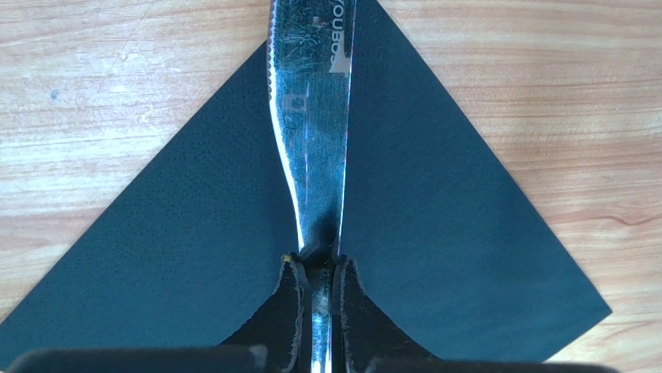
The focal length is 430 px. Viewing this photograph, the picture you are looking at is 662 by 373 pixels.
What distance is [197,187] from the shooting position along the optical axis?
0.492 ft

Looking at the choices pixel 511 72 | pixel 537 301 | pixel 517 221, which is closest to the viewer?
pixel 511 72

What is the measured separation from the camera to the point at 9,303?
15.8 centimetres

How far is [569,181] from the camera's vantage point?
6.75 inches

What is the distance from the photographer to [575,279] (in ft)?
0.634

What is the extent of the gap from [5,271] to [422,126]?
158 mm

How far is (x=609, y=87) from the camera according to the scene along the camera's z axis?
15.7cm

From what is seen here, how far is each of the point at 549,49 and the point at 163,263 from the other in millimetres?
156

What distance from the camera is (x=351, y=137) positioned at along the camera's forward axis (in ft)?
0.493

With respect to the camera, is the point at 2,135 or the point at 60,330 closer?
the point at 2,135

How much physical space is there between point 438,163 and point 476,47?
0.134 ft

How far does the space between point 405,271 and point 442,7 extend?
0.099 metres

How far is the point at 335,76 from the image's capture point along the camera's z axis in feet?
0.395

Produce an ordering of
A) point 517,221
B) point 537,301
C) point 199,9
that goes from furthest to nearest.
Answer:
point 537,301 → point 517,221 → point 199,9

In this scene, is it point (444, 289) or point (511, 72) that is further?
point (444, 289)

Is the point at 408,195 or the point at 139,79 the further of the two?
the point at 408,195

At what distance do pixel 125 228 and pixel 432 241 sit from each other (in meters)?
0.116

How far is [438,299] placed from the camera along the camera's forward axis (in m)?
0.187

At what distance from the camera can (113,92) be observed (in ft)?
0.438

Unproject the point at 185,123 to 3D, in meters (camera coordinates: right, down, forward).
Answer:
(-0.047, -0.020, 0.141)

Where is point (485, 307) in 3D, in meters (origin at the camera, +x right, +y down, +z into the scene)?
(0.070, 0.055, 0.193)

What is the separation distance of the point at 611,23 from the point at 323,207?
0.115m

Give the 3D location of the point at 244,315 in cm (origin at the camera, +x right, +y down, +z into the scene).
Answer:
(-3.6, 5.3, 17.6)
